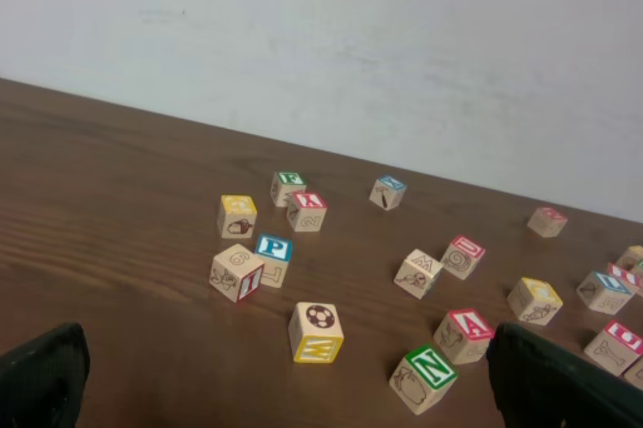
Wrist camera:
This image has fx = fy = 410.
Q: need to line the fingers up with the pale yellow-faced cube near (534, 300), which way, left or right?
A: I'm going with right.
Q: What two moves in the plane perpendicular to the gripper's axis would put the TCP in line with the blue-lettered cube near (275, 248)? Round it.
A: Aligning the claw with the blue-lettered cube near (275, 248) in gripper coordinates takes 0.01 m left and 0.11 m down.
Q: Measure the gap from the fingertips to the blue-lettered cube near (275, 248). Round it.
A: Approximately 0.25 m.
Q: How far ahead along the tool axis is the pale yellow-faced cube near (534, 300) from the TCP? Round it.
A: About 0.22 m, forward only.
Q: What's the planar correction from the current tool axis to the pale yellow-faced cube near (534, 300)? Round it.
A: The gripper should go 0.23 m right and 0.17 m down.
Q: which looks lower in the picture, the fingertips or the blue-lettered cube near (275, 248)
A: In the picture, the fingertips appear lower than the blue-lettered cube near (275, 248).
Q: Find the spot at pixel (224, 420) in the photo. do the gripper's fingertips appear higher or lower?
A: In the photo, the gripper's fingertips appear higher than the spot at pixel (224, 420).
